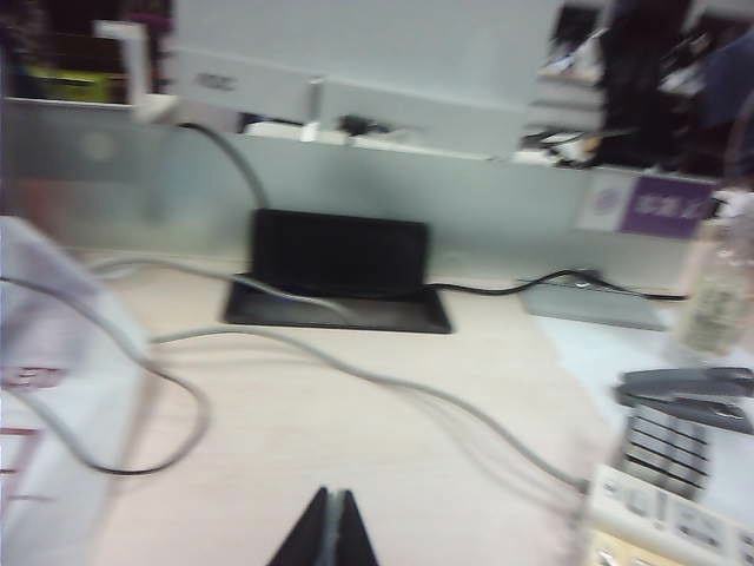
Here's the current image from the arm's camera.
the power strip at pixel x=653, y=519 lateral side vs the fingertips: right
the power strip at pixel x=653, y=519 ahead of fingertips along the approach axis: 18.3 centimetres
the power strip at pixel x=653, y=519 vertical alignment error from the gripper's centerline, hand camera: down by 24.2 centimetres
